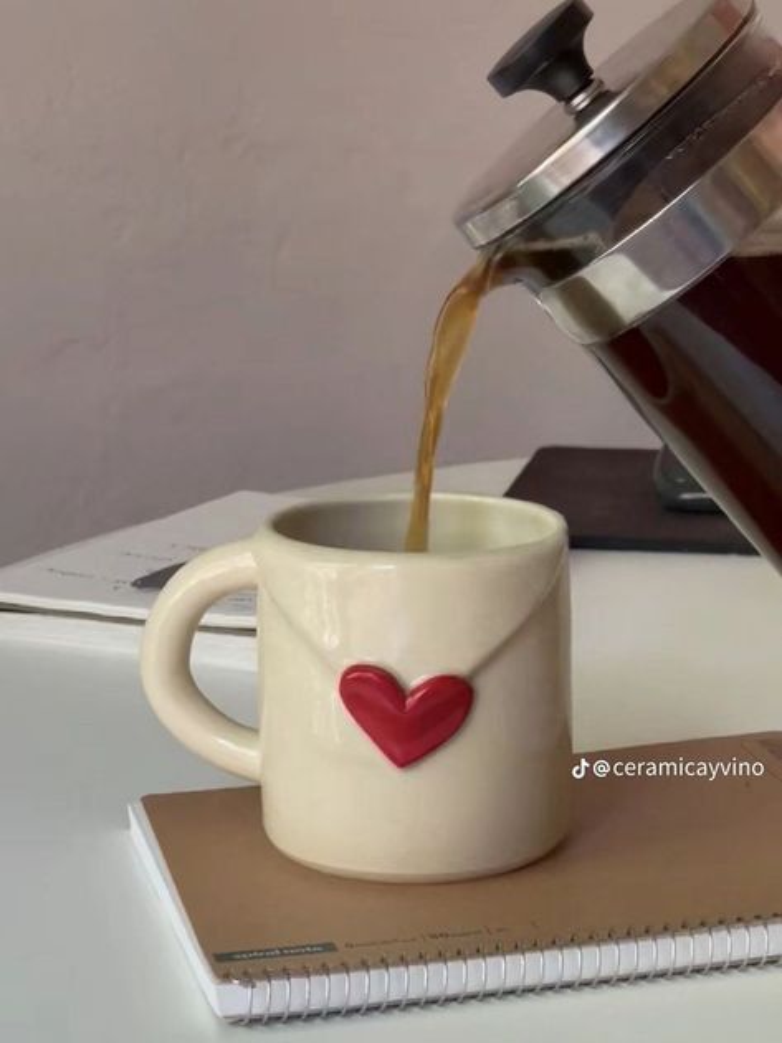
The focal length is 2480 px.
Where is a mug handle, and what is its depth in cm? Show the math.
Pixel: (176, 660)
Opposite edges: (194, 559), (204, 759)
Span in pixels = √((204 - 194)² + (759 - 559)²) = 200 px
Actual span ≈ 5.9 cm
Depth = focal length × actual span / span in pixels = 2480 × 5.9 / 200 = 73.2 cm
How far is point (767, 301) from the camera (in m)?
0.699
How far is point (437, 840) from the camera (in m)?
0.681
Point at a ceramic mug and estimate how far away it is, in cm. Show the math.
Pixel: (391, 683)
Opposite edges: (172, 581), (569, 769)
Span in pixels = √((569 - 172)² + (769 - 581)²) = 439 px
Actual span ≈ 12.2 cm
Depth = focal length × actual span / span in pixels = 2480 × 12.2 / 439 = 68.9 cm
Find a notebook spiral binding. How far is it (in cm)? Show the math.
Pixel: (505, 961)
Opposite edges: (247, 1000), (767, 941)
Span in pixels = √((767 - 247)² + (1000 - 941)²) = 523 px
Actual span ≈ 13.3 cm
Depth = focal length × actual span / span in pixels = 2480 × 13.3 / 523 = 63.1 cm
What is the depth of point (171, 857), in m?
0.700
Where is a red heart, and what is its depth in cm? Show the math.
Pixel: (405, 711)
Opposite edges: (341, 696), (463, 723)
Span in pixels = √((463 - 341)² + (723 - 696)²) = 125 px
Actual span ≈ 3.4 cm
Depth = focal length × actual span / span in pixels = 2480 × 3.4 / 125 = 67.5 cm
